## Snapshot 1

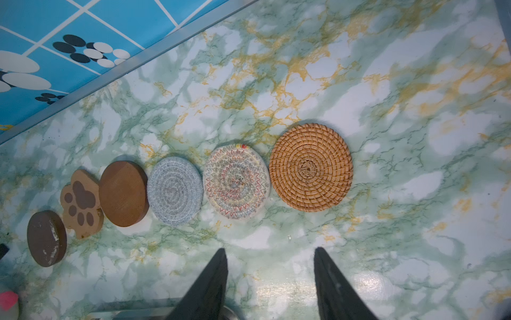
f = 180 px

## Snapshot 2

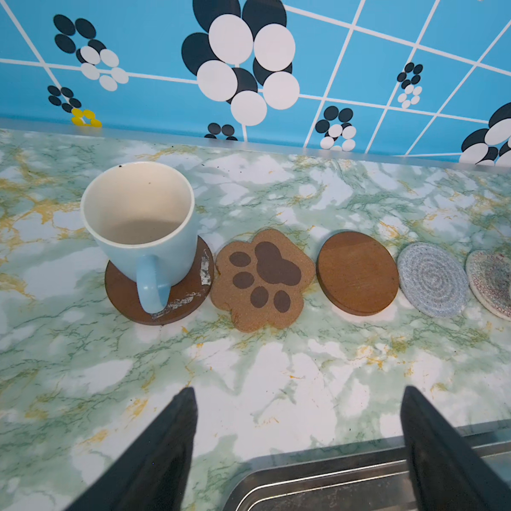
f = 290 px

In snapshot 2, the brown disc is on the right.
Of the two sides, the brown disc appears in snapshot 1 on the left.
